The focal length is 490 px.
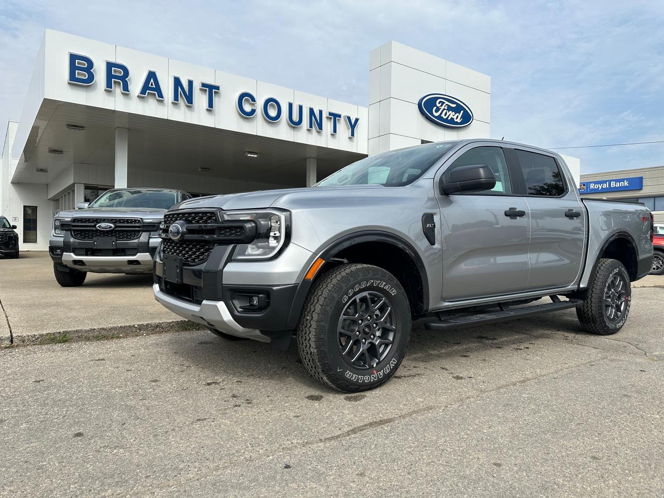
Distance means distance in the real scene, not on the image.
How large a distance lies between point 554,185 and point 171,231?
3.50 meters

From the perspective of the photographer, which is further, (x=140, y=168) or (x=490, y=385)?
(x=140, y=168)

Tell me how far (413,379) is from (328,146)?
12.9m

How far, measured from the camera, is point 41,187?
28.6 metres

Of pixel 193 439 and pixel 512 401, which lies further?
pixel 512 401

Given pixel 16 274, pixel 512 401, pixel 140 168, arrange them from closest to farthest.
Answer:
1. pixel 512 401
2. pixel 16 274
3. pixel 140 168

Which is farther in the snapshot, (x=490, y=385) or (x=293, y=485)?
(x=490, y=385)

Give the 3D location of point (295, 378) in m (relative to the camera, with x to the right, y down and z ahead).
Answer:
(-0.26, 0.92, 3.50)

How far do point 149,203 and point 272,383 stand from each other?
5.94 metres

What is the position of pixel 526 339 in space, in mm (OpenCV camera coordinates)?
(1944, 901, 4930)

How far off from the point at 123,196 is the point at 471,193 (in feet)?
21.9

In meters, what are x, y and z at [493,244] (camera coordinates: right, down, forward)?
(1.28, -0.04, 3.91)

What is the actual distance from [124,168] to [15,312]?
9.45m

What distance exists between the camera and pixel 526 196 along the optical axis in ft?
14.2

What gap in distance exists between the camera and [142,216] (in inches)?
289

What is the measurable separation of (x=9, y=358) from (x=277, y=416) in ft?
8.31

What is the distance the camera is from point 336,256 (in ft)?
11.0

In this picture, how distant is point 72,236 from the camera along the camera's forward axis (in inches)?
285

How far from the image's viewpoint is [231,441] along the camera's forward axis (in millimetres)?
2508

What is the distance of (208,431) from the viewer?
2621mm

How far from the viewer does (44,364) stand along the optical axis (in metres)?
3.80

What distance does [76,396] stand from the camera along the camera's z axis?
3.12 metres

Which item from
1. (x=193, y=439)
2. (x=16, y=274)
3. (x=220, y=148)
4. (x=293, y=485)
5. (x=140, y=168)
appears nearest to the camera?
(x=293, y=485)
